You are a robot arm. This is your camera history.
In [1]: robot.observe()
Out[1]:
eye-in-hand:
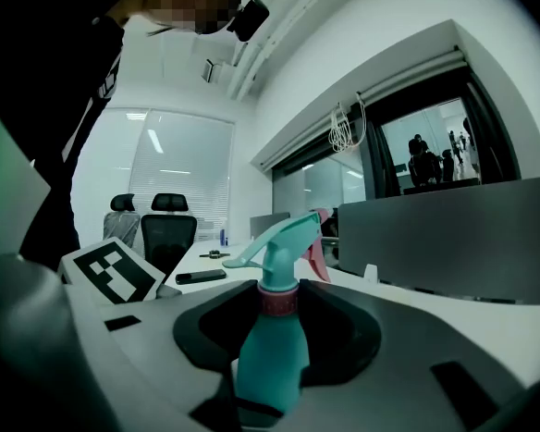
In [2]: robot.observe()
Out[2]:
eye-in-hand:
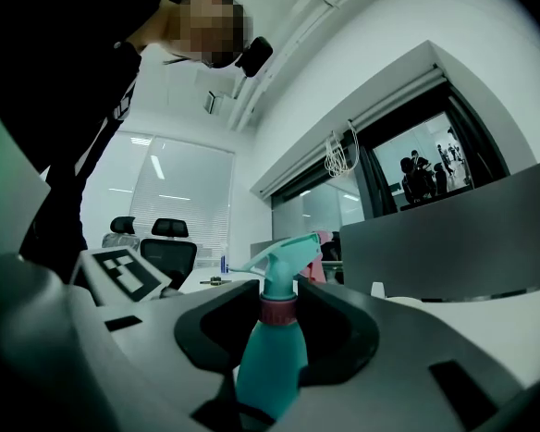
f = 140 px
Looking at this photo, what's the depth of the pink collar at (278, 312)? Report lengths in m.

0.09 metres

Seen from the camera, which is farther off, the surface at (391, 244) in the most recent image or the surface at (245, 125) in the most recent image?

the surface at (245, 125) in the most recent image

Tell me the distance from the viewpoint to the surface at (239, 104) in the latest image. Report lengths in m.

1.55 metres

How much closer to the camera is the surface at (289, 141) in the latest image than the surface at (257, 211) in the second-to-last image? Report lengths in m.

0.74 metres

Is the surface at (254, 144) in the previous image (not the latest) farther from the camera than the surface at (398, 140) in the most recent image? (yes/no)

yes

